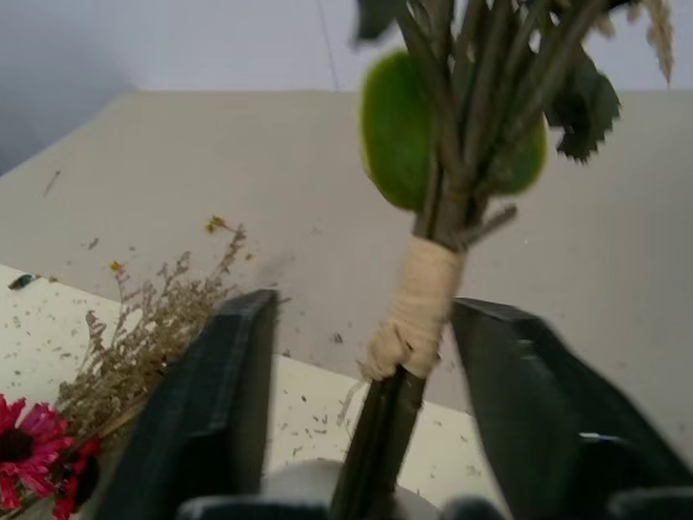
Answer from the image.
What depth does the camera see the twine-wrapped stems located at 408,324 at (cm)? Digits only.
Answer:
9.7
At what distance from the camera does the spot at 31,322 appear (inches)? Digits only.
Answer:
15.4
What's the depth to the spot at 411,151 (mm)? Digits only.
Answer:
100
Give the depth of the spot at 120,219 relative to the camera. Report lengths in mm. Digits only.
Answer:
493
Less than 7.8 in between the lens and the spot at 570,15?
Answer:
yep
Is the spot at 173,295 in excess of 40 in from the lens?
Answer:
nope
